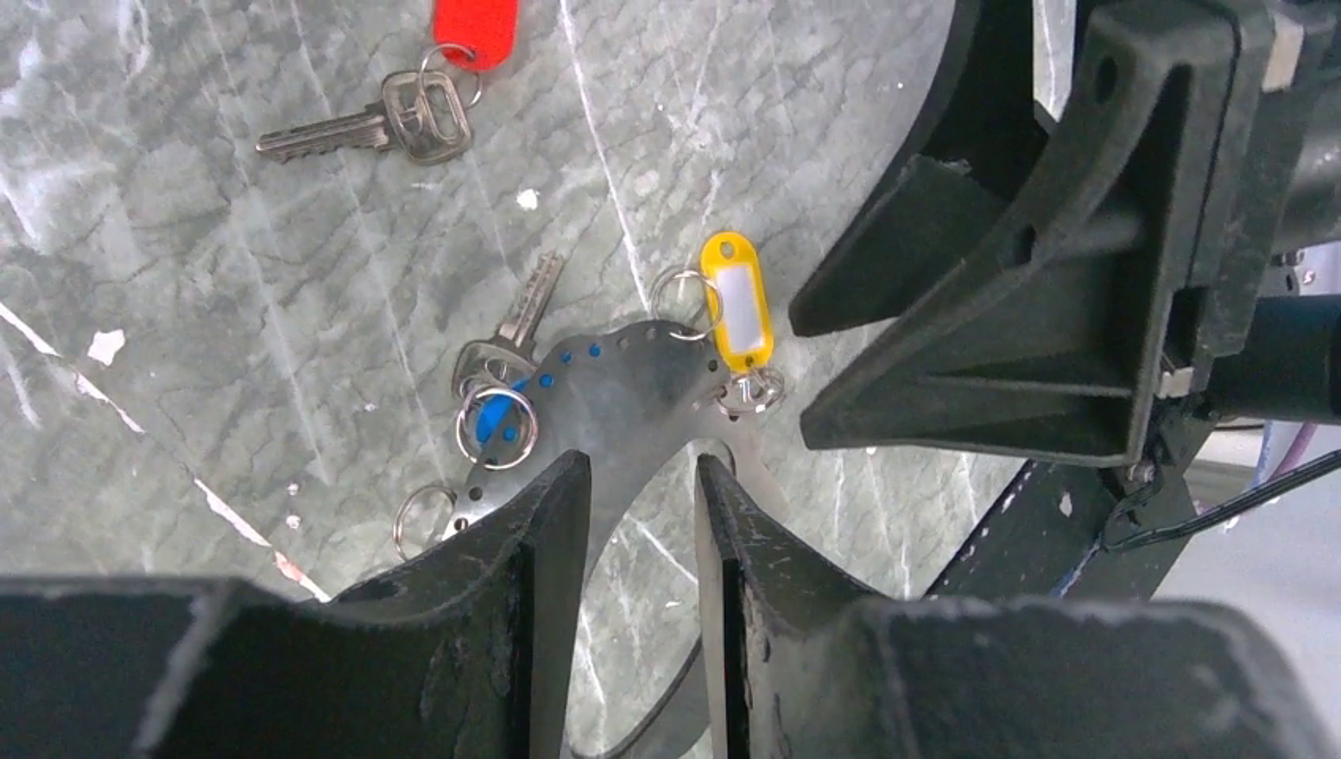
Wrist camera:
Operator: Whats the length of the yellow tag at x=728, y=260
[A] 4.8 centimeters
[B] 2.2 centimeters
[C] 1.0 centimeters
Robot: A
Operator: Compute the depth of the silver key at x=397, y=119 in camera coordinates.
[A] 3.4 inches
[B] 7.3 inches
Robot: B
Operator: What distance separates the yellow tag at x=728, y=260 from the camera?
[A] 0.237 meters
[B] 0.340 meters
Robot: A
